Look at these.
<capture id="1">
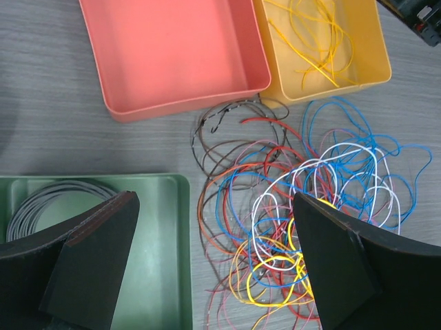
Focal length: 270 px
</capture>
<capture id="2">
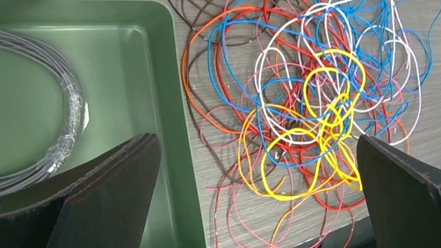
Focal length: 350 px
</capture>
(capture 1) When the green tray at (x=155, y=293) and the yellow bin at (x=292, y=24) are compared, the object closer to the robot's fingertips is the green tray.
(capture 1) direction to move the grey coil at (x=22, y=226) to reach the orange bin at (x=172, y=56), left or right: right
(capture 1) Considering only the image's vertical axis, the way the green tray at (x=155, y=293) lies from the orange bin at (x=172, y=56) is down.
